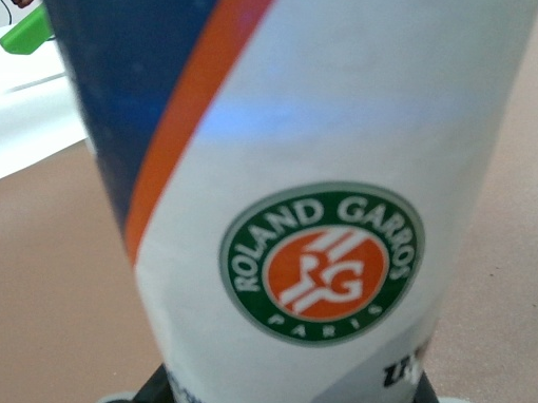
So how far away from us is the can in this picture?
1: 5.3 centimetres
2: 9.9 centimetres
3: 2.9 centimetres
1
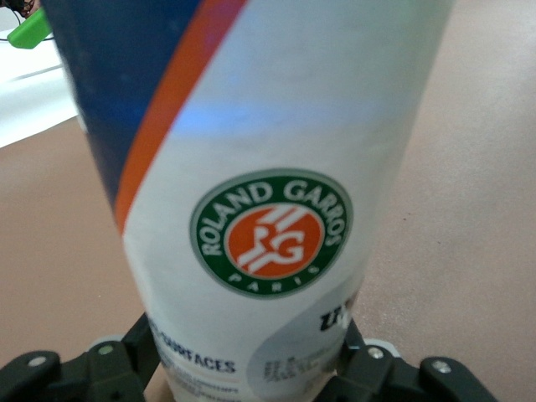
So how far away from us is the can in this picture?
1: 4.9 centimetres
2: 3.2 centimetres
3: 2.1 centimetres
1
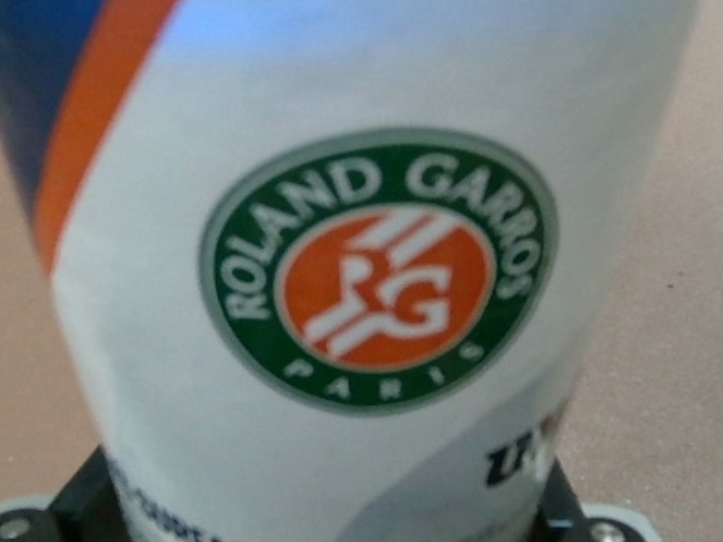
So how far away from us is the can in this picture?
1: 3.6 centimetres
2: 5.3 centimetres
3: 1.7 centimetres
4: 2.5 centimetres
2
